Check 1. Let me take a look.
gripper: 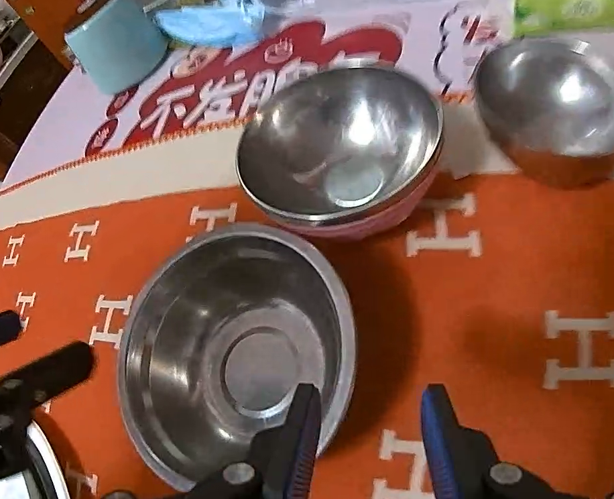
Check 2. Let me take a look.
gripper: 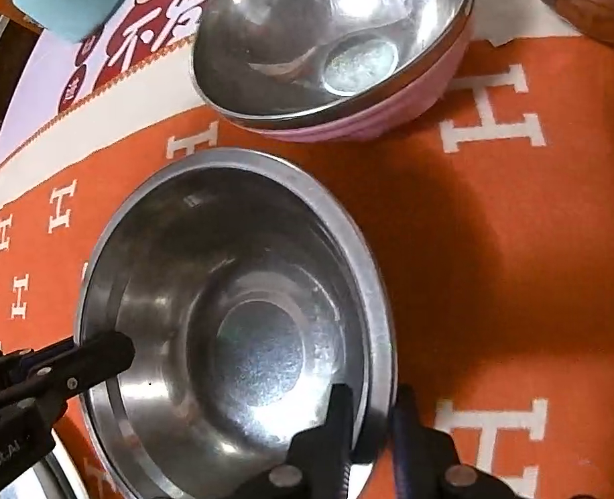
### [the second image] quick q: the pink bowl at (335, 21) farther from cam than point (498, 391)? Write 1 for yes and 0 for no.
1

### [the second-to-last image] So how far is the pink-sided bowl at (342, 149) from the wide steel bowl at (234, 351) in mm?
about 147 millimeters

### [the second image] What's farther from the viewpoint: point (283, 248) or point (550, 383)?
point (283, 248)

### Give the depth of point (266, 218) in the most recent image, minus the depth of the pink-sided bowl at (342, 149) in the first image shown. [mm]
-95 millimeters

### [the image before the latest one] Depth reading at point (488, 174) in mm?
about 253 millimeters

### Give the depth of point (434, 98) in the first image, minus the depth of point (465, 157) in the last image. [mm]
48 millimeters

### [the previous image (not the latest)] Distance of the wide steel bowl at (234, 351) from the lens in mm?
about 260 millimeters

